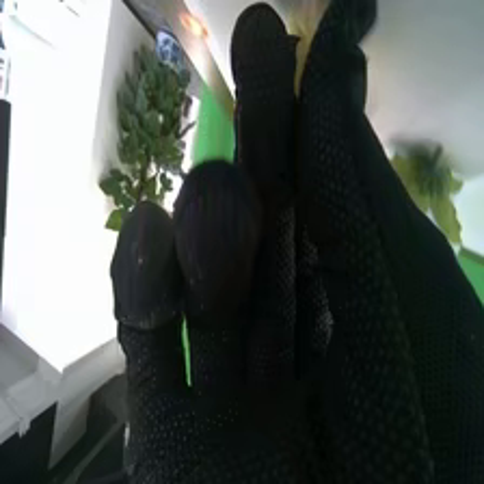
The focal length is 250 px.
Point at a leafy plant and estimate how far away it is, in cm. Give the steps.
Location: (145, 119)
Edge pixels: (120, 136), (181, 148)
Size in pixels = sqrt((181 - 120)^2 + (148 - 136)^2) = 62 px
Actual size: about 66.4 cm
Distance = focal length * actual size / size in pixels = 250 * 66.4 / 62 = 267.7 cm
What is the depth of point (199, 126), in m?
1.282
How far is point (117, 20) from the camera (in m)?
2.493
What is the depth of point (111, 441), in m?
2.769
